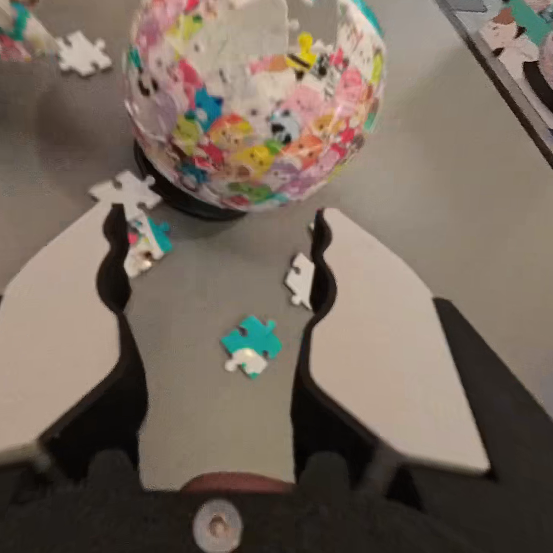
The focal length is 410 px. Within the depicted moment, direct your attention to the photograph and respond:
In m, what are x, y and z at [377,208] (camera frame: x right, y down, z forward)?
(0.074, -0.054, 0.328)

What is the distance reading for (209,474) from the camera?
20.0cm

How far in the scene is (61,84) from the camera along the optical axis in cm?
22.5

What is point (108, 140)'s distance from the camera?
22.9 centimetres

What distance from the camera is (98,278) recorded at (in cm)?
8.9

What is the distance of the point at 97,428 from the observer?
0.216 ft

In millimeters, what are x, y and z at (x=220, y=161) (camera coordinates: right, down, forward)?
(-25, -49, 166)

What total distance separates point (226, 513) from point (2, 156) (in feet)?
0.720

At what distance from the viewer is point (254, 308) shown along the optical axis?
244mm

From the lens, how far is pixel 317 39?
15.0 cm

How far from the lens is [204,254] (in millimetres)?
238

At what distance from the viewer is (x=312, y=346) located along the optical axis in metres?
0.081

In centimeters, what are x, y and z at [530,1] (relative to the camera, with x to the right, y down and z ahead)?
(28.5, -31.8, 48.9)
